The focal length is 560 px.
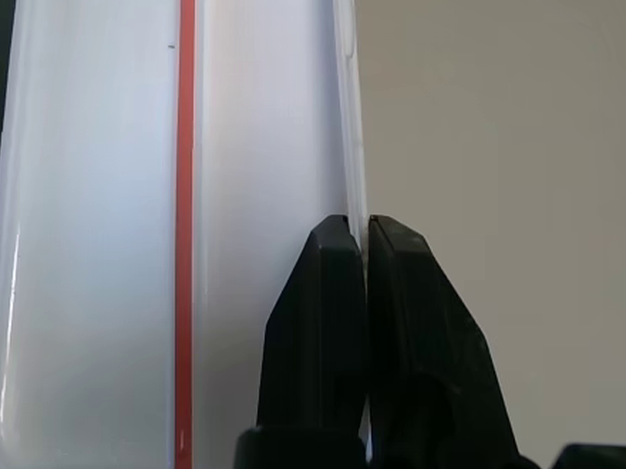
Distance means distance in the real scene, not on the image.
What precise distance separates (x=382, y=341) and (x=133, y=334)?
0.089m

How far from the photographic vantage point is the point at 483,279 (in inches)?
6.47

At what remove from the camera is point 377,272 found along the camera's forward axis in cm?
10.6

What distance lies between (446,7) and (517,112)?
0.164 ft

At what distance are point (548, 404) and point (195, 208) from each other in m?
0.112

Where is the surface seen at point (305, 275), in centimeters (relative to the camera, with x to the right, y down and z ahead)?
(-0.1, 0.7, 10.0)

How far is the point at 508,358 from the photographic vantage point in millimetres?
155

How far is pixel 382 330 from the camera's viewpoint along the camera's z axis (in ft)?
0.312

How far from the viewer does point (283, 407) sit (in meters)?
0.080

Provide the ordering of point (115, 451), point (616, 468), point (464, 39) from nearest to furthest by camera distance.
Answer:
1. point (616, 468)
2. point (115, 451)
3. point (464, 39)

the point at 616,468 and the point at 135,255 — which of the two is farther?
the point at 135,255

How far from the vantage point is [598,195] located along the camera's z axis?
17.0 cm

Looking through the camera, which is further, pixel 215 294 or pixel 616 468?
pixel 215 294

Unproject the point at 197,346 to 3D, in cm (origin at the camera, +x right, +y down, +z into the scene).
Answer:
(-3.2, 3.1, 15.6)

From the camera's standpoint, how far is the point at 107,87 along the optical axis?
0.173 m

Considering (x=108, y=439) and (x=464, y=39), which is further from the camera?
(x=464, y=39)

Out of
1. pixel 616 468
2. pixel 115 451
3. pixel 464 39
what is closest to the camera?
pixel 616 468

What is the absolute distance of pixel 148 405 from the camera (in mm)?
152

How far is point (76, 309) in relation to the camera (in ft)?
0.523

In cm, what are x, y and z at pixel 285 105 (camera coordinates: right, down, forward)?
(-0.9, -3.9, 17.1)

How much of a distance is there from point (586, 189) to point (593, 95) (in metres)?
0.035

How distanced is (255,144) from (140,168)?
3.5 centimetres

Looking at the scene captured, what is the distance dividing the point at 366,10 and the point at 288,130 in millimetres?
65
